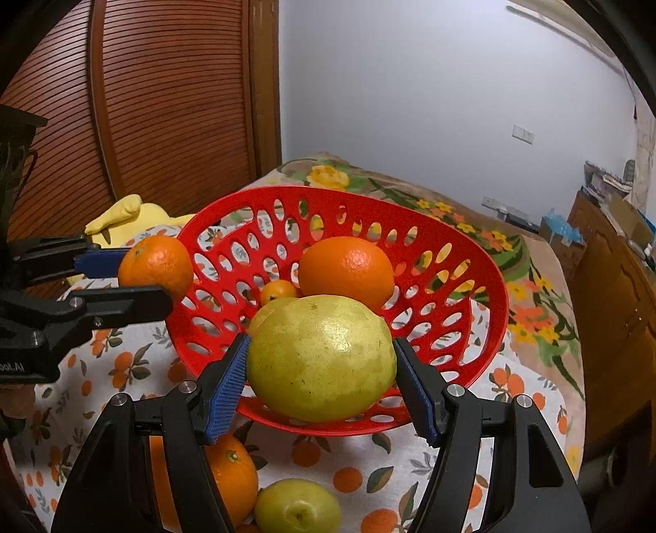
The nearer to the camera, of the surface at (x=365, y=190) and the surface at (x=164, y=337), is the surface at (x=164, y=337).
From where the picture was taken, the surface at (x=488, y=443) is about 141 mm away.
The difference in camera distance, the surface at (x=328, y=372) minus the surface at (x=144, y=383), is -97 mm.
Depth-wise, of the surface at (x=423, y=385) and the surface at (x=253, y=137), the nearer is the surface at (x=423, y=385).
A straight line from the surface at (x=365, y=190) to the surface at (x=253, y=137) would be 621 mm long.
